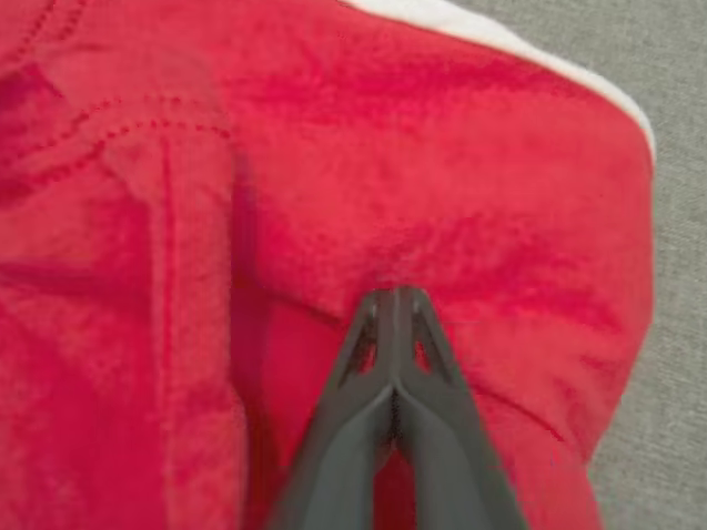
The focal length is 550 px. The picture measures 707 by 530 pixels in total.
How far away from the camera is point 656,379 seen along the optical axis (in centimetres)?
12.9

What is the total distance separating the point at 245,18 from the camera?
0.122 meters

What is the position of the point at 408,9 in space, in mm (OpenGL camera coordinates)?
(12, 57, -122)

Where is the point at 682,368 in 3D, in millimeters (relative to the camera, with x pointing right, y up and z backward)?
(80, -25, -130)

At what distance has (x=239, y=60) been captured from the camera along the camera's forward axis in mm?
121

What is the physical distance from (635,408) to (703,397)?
0.018 metres

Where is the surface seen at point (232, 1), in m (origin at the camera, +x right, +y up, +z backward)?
(-0.027, 0.059, -0.122)

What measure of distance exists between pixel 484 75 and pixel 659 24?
0.308 feet

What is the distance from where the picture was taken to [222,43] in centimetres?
12.1

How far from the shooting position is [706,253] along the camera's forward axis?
141 mm

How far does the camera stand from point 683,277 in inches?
5.44

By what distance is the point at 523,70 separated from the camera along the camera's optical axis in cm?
11.8

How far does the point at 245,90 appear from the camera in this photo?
0.401ft

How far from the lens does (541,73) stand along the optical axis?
11.8 centimetres
